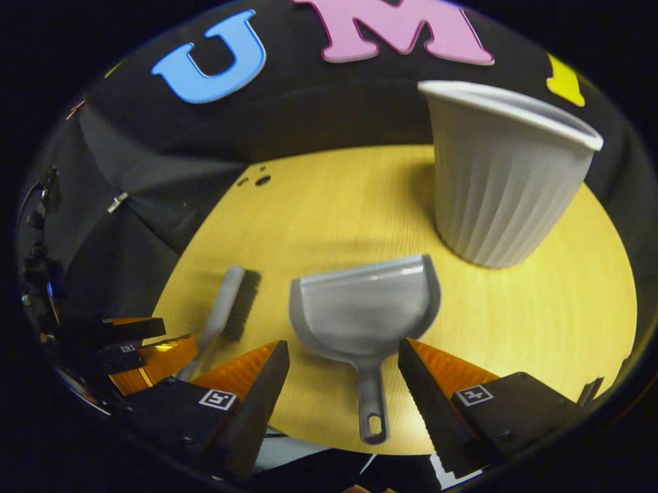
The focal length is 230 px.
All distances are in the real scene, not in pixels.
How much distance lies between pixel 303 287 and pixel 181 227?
80.3 cm

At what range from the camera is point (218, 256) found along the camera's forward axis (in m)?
0.451

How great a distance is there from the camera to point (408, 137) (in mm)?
489

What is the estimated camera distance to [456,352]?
196 mm

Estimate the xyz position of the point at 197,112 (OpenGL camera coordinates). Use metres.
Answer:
(-0.394, 0.453, -0.443)

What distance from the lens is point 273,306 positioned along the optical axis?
328 millimetres

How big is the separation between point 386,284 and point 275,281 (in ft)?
0.595

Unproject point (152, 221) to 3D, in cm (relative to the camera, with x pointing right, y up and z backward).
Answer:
(-76.8, 12.9, -71.9)

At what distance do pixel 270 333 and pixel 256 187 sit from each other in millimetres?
485

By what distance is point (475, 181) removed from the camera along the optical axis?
156mm

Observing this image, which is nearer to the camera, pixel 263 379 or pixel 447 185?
pixel 263 379

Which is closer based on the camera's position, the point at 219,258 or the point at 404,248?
the point at 404,248

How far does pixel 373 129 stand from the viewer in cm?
48.5

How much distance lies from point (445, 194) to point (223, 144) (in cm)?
67.8

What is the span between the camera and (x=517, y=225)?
0.490 ft

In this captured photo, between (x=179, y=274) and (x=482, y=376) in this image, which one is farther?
(x=179, y=274)

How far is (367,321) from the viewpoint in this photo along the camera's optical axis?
0.863 ft

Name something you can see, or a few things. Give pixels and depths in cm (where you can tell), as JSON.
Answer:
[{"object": "dustpan", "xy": [364, 311], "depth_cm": 27.2}, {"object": "table", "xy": [535, 322]}, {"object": "bin", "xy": [504, 174], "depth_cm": 12.2}, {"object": "broom", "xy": [227, 311]}]
